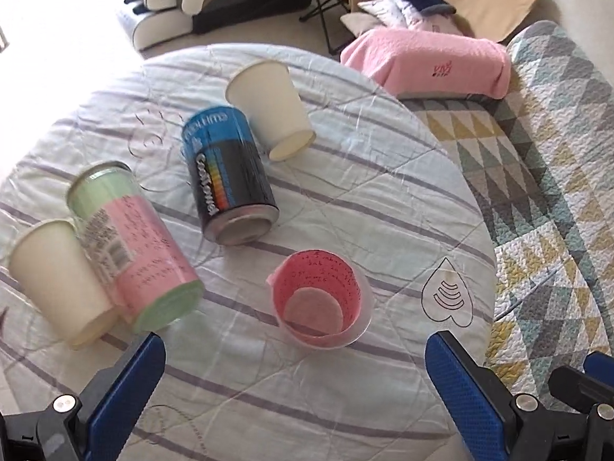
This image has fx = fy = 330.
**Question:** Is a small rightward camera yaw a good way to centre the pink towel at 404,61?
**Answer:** Yes.

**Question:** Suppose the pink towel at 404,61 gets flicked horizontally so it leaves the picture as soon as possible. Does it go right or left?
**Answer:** Right.

